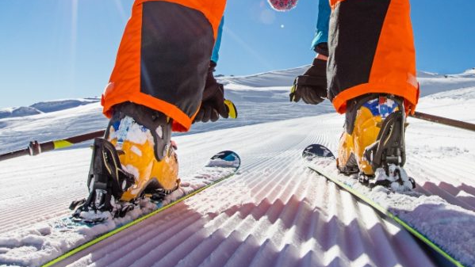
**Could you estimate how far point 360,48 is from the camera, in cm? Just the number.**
100.6

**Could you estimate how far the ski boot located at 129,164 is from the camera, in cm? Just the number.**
96.2

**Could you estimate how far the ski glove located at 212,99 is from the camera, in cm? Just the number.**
133.9

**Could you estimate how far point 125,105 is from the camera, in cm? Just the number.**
97.9

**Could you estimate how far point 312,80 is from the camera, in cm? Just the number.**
153.7

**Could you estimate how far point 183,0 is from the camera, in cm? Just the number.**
101.4

